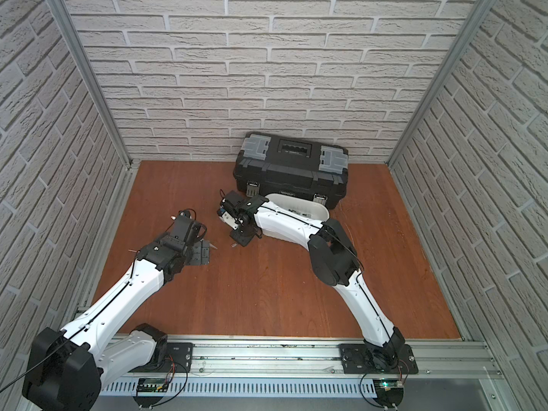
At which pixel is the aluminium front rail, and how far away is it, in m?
(121, 356), 0.534 m
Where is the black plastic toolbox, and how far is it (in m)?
(266, 164), 0.978 m
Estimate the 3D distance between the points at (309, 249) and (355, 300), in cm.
16.9
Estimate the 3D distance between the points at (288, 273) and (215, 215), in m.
0.307
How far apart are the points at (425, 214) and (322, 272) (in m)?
0.672
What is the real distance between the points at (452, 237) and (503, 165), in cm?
28.1
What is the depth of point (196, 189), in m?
1.135
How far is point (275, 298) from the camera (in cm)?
86.5
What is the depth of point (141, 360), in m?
0.605
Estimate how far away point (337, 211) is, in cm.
106.7
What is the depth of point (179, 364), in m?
0.737
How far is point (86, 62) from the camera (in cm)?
89.8
